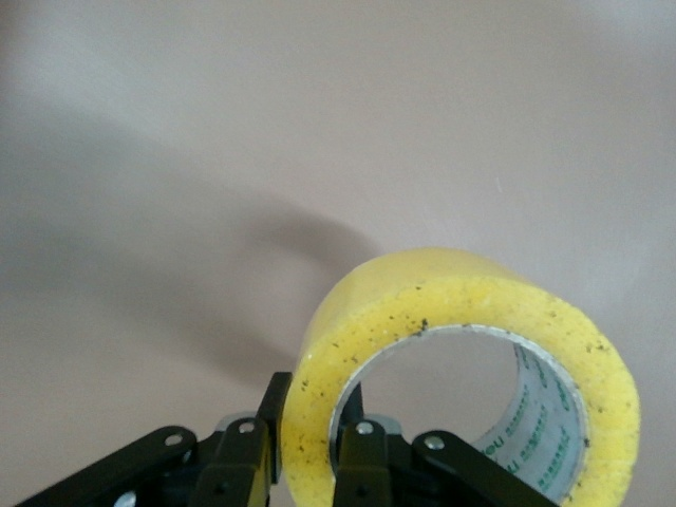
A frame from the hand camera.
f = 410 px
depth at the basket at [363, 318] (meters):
not visible
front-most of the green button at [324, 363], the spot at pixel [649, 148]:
not in view
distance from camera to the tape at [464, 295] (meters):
0.113
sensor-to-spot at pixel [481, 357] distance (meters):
0.288
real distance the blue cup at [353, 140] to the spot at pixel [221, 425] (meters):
not in the image
